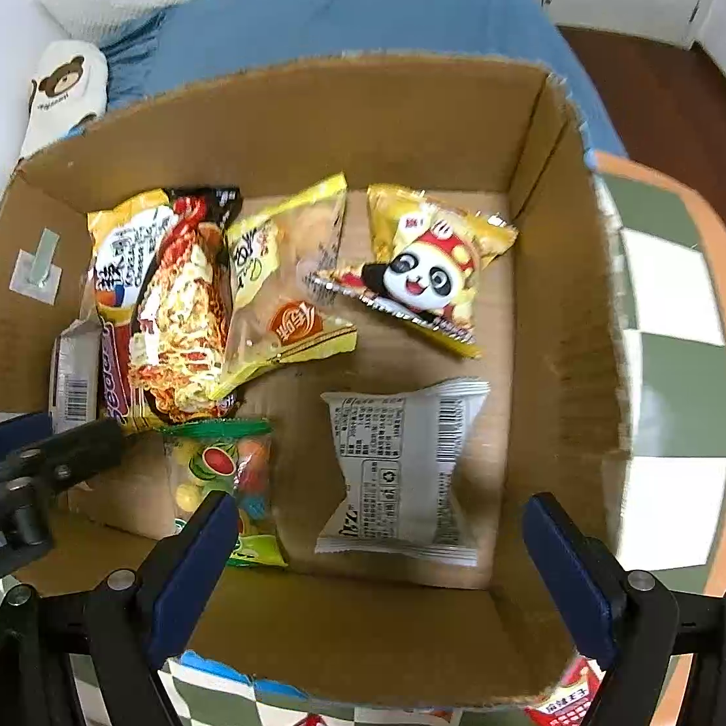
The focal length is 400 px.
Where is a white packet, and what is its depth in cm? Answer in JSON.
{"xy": [405, 466], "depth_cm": 18.2}
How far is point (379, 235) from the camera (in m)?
0.209
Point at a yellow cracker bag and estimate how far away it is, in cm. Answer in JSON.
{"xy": [283, 283], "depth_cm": 17.5}
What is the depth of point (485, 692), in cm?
10.4
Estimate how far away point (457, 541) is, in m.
0.187
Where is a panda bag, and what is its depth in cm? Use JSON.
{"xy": [428, 270], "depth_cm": 17.6}
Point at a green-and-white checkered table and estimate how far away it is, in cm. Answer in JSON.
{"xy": [676, 348], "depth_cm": 20.3}
